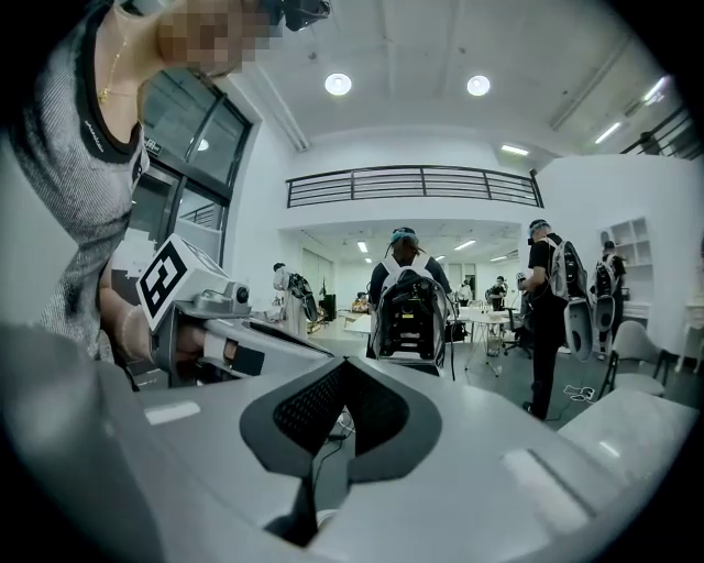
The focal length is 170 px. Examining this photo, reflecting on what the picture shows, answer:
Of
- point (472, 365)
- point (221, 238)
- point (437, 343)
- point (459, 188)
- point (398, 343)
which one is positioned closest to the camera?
point (437, 343)

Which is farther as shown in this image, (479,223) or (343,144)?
(343,144)

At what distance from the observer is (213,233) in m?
2.327

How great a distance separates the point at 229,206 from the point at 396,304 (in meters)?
3.223

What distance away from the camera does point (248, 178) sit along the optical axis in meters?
2.485

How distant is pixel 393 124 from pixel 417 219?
2.542 metres

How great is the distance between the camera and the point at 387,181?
3242 mm

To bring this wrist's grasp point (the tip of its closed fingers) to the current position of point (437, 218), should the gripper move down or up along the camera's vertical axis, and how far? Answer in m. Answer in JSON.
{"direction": "up", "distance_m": 1.191}

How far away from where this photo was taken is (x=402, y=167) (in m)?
3.156

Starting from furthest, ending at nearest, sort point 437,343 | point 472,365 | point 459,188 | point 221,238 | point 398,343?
1. point 459,188
2. point 221,238
3. point 472,365
4. point 398,343
5. point 437,343

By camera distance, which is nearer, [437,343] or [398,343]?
[437,343]

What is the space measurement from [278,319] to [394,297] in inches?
96.97

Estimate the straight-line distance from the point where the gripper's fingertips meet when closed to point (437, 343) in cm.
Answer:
73.8

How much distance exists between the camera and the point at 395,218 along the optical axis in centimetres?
309.0

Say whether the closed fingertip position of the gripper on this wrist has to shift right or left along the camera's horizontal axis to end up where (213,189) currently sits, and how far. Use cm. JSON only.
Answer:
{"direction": "left", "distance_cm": 214.2}

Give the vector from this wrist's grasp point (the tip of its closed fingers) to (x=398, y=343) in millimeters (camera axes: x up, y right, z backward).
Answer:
(-292, 269, -700)

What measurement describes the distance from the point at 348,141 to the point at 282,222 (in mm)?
2598

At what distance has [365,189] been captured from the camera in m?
3.338

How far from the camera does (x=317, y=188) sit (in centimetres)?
353.2

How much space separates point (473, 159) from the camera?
290.4 cm

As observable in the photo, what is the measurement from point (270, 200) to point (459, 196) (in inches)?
156.53

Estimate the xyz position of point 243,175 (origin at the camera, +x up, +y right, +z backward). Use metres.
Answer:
(1.833, -1.878, -2.434)

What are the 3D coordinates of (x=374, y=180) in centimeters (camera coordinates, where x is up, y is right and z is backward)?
(209.5, 57.7, -330.6)

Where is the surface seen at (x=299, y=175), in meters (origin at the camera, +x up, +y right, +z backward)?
(2.513, -1.191, -3.657)

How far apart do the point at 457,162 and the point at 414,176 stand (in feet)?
3.941

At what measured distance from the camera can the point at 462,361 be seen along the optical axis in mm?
1948
